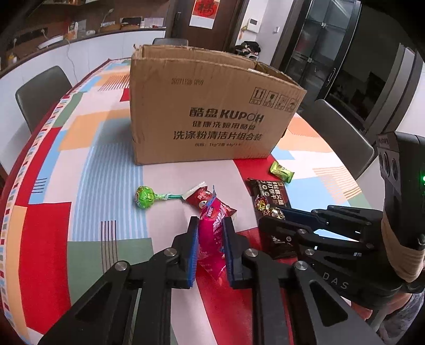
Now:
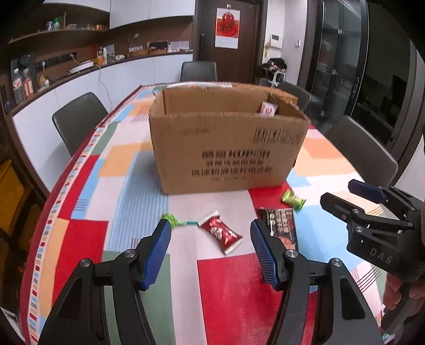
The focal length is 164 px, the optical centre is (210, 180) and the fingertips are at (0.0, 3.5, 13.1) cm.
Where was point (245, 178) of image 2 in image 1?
[233, 145]
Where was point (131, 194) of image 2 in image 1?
[97, 167]
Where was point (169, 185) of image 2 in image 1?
[145, 152]
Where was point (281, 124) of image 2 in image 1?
[280, 87]
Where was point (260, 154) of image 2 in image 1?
[253, 118]
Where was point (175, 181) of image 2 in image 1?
[153, 146]
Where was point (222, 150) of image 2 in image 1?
[214, 108]
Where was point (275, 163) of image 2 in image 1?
[266, 130]
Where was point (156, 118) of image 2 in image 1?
[142, 60]
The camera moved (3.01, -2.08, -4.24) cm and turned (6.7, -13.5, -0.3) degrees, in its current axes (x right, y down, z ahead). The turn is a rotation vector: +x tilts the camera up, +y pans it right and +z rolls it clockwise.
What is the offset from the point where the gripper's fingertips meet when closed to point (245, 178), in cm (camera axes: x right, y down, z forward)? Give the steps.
Match in image 1: (233, 145)
Lens distortion: small
Corrected for the turn = (233, 145) rotated by (-6.7, 13.5, 0.3) degrees = (274, 163)
Shift in x = 274 - 245 = 29 px
Pixels from centre = 274 - 210 = 64 px
Depth = (focal length * move right - pixels from centre * move ahead) / shift = (164 * 3.01 - 64 * (-4.24)) / 29 = (493.64 - (-271.36)) / 29 = 765 / 29 = 26.4 cm
Right of the camera ~ 5.8 cm
Down from the camera ~ -0.4 cm
Offset = (right, down, depth) - fingertips = (5.8, -0.4, 26.4) - (0.0, 3.5, 13.1) = (5.8, -3.9, 13.3) cm
If I closed now, would that point be between the fingertips? no
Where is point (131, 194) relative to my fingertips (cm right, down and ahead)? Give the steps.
Match in image 1: (97, 167)
Lens distortion: too large to triangulate
Depth by eye ~ 27.5 cm
Right of the camera ~ -14.4 cm
Down from the camera ~ 2.6 cm
Offset = (right, down, depth) - fingertips = (-14.4, 2.6, 27.5) - (0.0, 3.5, 13.1) = (-14.4, -0.9, 14.4) cm
If I closed now, would that point be between the fingertips? no
